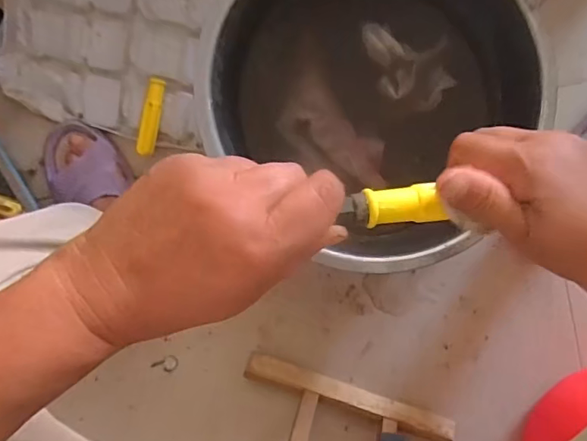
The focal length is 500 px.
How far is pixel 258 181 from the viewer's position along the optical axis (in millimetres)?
225

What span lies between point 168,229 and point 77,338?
0.059m

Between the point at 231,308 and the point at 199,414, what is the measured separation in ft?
1.827

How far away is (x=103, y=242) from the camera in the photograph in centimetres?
22.7

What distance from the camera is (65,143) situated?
0.671 m

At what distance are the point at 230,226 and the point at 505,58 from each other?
1.605ft

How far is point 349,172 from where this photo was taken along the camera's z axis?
0.630m

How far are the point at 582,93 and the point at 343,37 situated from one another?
0.350 m

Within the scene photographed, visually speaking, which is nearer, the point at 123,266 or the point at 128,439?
the point at 123,266

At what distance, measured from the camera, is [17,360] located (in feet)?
0.690

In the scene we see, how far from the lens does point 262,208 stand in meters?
0.215

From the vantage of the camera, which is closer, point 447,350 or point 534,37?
point 534,37

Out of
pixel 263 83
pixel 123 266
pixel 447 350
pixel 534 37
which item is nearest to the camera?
pixel 123 266

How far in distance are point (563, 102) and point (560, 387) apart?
0.409 metres

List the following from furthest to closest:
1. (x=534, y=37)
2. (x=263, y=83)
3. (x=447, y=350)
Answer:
(x=447, y=350) → (x=263, y=83) → (x=534, y=37)

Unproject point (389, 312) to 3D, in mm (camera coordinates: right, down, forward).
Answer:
(138, 131, 690)

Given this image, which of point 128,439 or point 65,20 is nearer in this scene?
point 65,20

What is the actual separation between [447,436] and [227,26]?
1.944 feet

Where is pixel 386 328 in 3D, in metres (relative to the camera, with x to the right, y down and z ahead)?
(0.135, 0.154, 0.693)

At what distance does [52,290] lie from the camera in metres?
0.222

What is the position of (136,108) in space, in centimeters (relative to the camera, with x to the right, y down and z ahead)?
(-19.6, -14.2, 67.2)

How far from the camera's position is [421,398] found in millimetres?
694

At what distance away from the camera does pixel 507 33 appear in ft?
1.781
